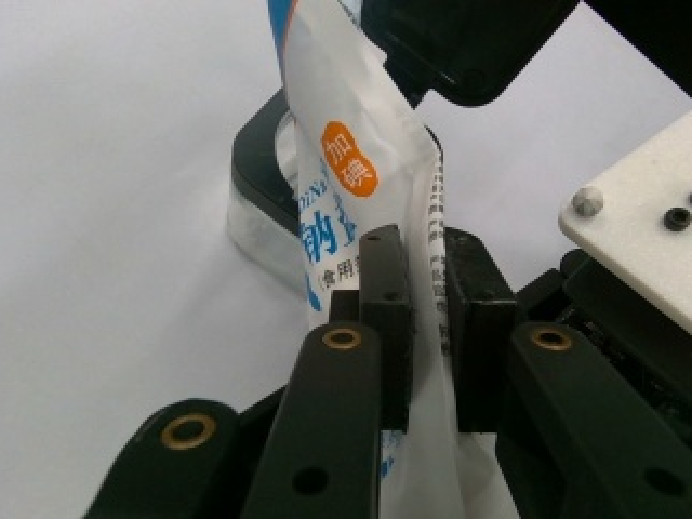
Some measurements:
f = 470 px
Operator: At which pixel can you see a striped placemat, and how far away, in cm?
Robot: can't see any striped placemat
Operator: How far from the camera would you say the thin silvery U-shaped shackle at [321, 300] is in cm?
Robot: not in this picture
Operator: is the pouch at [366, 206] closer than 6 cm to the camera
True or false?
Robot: false
